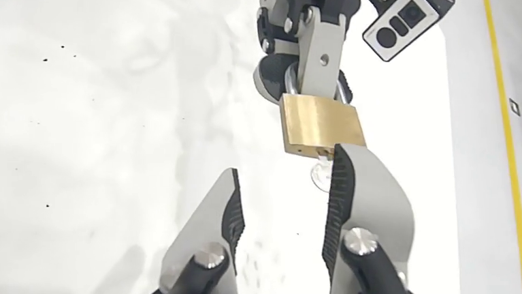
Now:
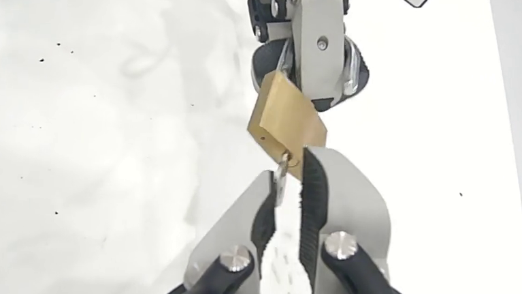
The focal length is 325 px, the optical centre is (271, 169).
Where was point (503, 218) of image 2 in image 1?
[441, 244]
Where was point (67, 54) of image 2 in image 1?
[69, 57]
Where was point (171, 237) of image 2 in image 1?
[156, 236]
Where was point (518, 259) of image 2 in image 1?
[451, 280]
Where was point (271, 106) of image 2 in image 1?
moved
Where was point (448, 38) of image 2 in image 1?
[409, 84]
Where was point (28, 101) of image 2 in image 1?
[29, 96]
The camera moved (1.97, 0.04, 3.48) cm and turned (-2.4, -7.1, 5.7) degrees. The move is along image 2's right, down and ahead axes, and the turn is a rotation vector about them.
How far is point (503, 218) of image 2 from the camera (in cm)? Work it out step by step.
In image 1: (441, 244)
Lens distortion: too large to triangulate
Estimated depth ≈ 35.9 cm
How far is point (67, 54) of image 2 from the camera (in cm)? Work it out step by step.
In image 1: (69, 57)
Lens distortion: too large to triangulate
Estimated depth ≈ 27.9 cm
